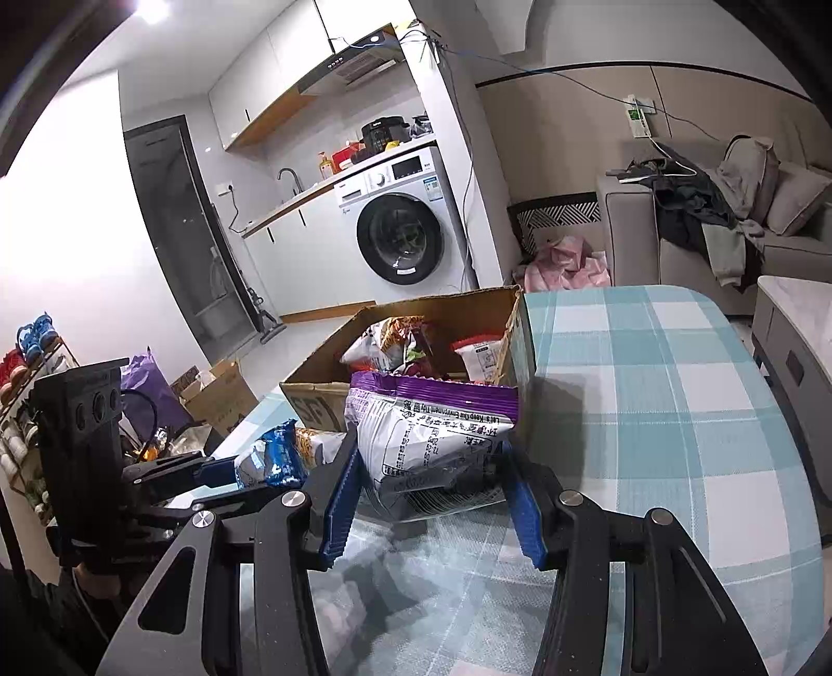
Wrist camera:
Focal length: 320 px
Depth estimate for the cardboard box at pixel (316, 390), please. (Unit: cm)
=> 26.9cm
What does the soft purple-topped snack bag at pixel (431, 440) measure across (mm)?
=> 48mm
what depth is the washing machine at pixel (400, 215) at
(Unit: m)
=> 1.735m
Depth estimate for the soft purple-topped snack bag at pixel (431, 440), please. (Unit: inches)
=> 3.7in
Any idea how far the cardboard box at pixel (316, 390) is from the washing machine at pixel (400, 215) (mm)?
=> 1710mm
